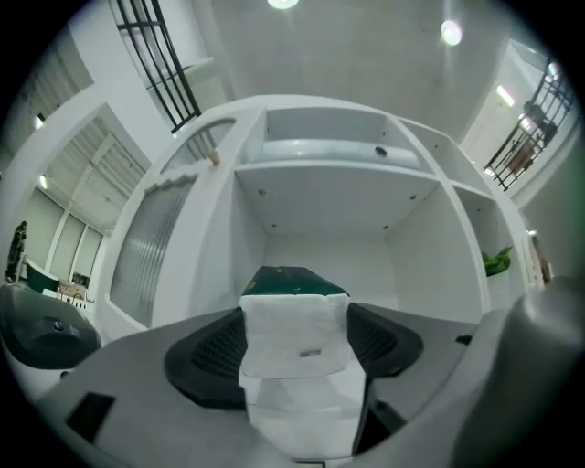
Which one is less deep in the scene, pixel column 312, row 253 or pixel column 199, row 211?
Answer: Pixel column 199, row 211.
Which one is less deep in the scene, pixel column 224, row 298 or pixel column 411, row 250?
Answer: Pixel column 224, row 298.
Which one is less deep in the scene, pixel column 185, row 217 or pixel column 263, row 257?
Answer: Pixel column 185, row 217.
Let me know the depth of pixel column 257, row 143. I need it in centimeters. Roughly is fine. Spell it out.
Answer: Twenty-nine centimetres.
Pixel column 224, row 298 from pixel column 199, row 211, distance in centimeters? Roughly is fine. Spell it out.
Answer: Thirteen centimetres.
